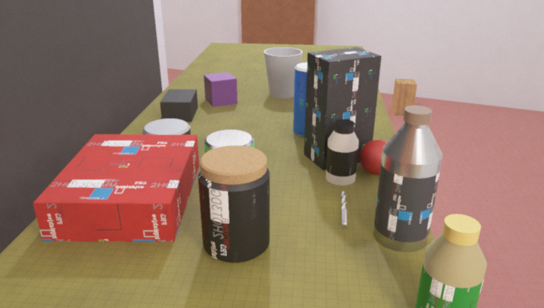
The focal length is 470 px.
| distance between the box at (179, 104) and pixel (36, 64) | 12.2 in. |
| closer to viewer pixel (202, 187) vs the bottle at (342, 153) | Pixel (202, 187). |
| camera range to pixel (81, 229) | 22.9 in. |
